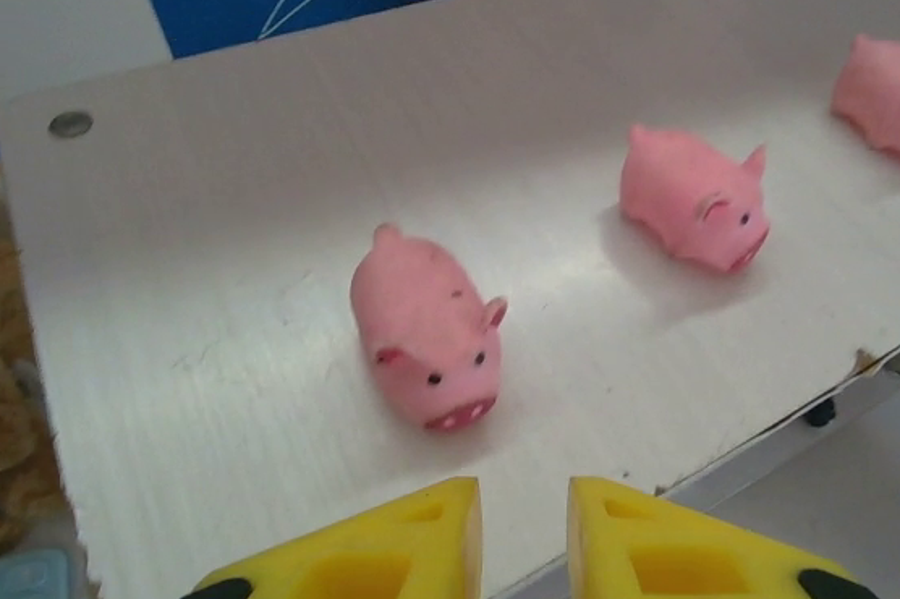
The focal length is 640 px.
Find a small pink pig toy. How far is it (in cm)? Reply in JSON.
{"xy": [695, 196], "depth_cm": 17.4}
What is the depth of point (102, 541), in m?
0.132
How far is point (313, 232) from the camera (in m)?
0.182
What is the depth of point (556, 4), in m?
0.256
